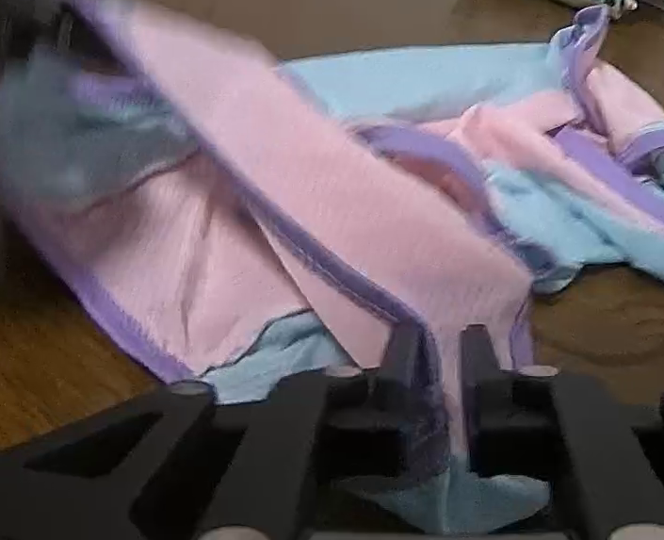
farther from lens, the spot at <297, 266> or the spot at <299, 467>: The spot at <297, 266>
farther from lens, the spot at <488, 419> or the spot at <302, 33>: The spot at <302, 33>
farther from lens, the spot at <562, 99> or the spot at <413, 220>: The spot at <562, 99>
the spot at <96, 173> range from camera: 221 mm
